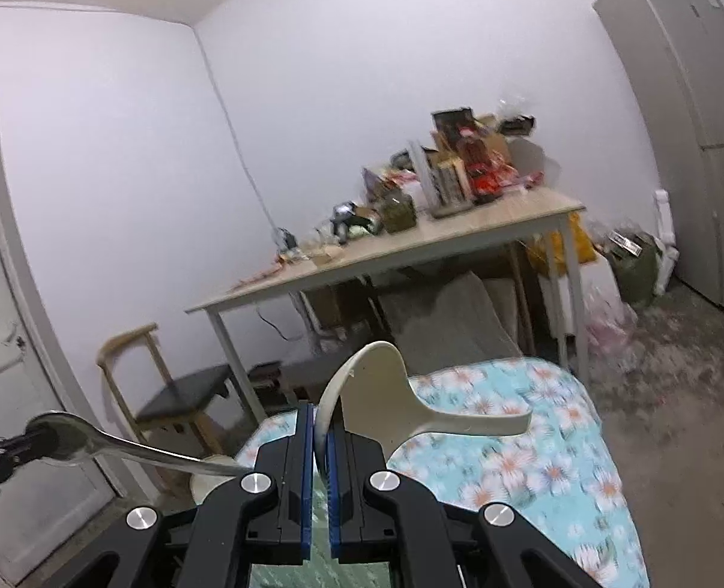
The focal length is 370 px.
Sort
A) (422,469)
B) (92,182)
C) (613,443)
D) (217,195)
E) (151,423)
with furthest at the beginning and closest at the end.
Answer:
(217,195) → (92,182) → (151,423) → (613,443) → (422,469)

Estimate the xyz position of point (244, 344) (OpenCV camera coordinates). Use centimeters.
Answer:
(-67.8, 28.6, 204.1)

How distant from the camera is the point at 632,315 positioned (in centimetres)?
120.8

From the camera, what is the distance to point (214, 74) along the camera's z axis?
2.256 m

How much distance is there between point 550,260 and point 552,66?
1.279 meters

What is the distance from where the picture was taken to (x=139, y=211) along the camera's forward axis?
156.2 cm

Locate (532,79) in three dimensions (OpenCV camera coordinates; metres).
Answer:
(0.995, -1.210, 1.667)

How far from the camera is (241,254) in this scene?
7.193 ft

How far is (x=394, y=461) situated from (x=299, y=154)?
7.132 feet

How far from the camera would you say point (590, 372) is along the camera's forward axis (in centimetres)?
125.7

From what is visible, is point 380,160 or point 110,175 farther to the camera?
point 380,160

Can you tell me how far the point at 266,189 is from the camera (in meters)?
2.435

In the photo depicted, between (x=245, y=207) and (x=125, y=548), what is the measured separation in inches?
97.71

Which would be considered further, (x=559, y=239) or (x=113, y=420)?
(x=559, y=239)

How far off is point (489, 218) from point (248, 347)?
5.240ft

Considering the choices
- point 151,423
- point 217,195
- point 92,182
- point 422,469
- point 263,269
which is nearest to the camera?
point 422,469

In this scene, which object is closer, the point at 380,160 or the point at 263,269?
the point at 380,160

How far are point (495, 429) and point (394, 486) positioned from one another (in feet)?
0.449

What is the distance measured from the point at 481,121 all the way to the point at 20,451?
2107 mm

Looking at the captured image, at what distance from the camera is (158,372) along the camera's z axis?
1.466 metres

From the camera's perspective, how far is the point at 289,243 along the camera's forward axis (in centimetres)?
165.0

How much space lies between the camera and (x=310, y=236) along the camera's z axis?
5.977 feet

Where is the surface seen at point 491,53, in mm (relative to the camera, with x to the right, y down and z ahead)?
(778, -1371, 1692)
